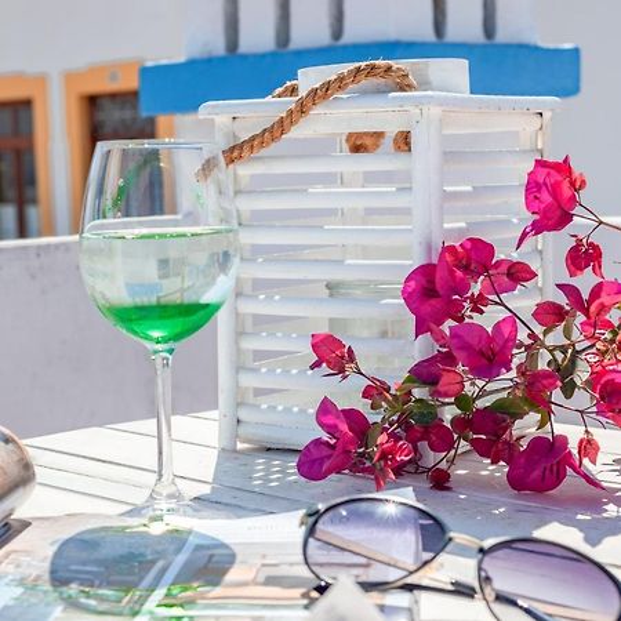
<question>Is the white wooden lantern or is the sunglasses lens located at (373, 541) the farther one from the camera?</question>
<answer>Looks like the white wooden lantern.</answer>
<question>Q: distance between the white wooden lantern located at (358, 235) and the wine glass located at (158, 260) (cm)?</question>
<answer>About 19.2 cm.</answer>
<question>For a 49 cm opening, is the white wooden lantern narrow enough? Yes or no?</question>
<answer>Yes</answer>
<question>Please, the length of the sunglasses lens located at (373, 541) (cm)?</question>
<answer>About 6.6 cm.</answer>
<question>Looking at this picture, how long is the wine glass (cm)?</question>
<answer>Maybe 19.6 cm.</answer>
